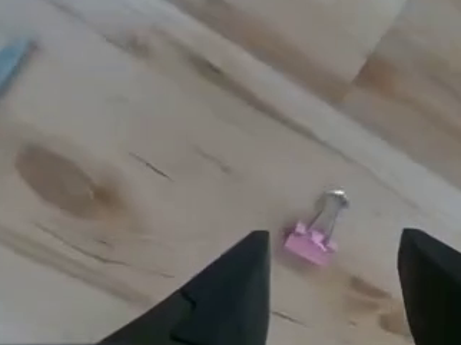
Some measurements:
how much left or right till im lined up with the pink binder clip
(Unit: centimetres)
0.7 cm to the left.
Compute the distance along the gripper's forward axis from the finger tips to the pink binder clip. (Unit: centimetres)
4.2 cm.
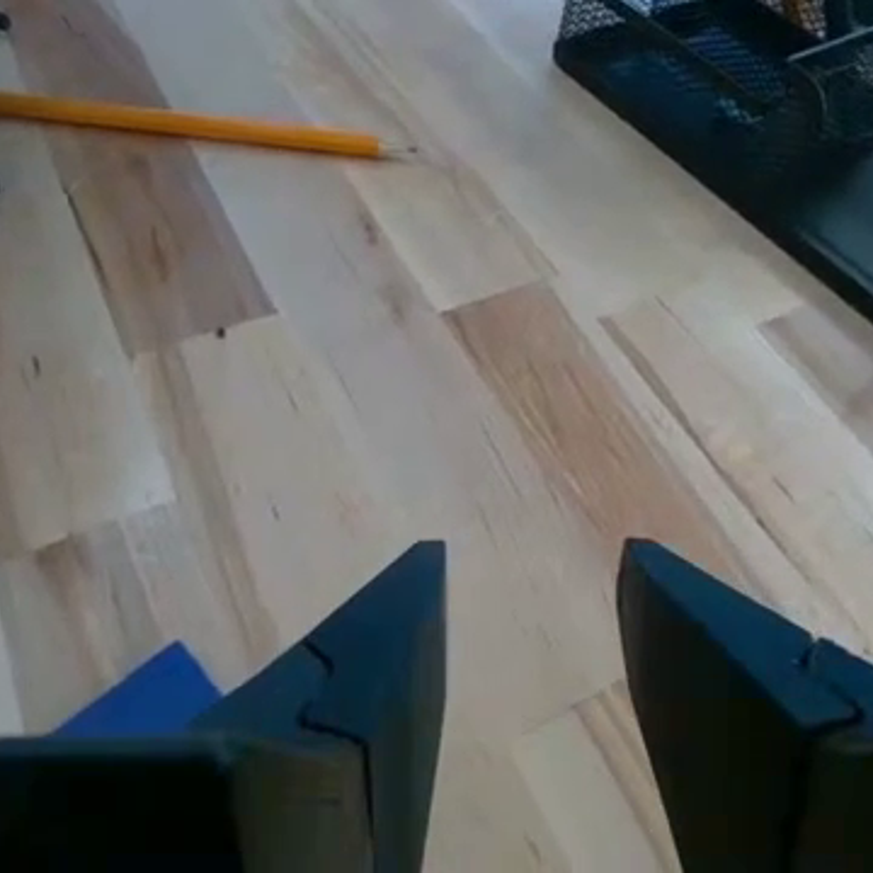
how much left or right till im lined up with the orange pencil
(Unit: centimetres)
17.2 cm to the left.
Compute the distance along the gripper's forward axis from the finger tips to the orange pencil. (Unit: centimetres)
19.7 cm.
